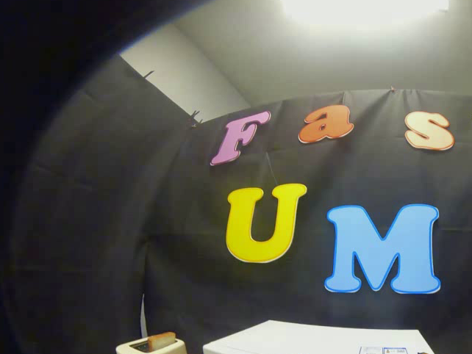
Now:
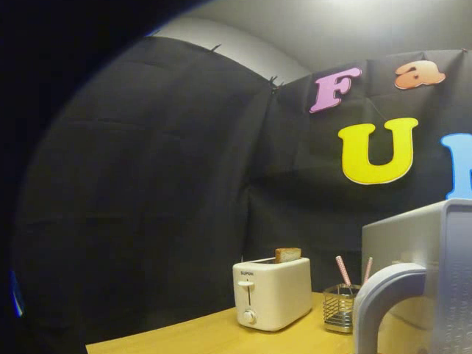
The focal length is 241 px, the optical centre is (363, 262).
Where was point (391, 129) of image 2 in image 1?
[278, 197]
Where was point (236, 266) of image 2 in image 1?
[118, 350]
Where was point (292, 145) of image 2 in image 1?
[187, 202]
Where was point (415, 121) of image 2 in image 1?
[304, 188]
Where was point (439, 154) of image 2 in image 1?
[325, 229]
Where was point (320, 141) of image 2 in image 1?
[214, 201]
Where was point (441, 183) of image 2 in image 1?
[322, 265]
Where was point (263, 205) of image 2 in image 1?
[157, 265]
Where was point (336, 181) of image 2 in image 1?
[220, 252]
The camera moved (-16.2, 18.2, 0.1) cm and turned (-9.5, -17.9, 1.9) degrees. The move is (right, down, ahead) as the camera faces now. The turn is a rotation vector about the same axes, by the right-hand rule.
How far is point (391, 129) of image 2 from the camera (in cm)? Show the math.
In image 1: (278, 197)
Lens distortion: too large to triangulate
Estimated depth: about 75.1 cm
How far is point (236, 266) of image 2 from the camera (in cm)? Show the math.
In image 1: (118, 350)
Lens distortion: too large to triangulate
Estimated depth: about 47.9 cm
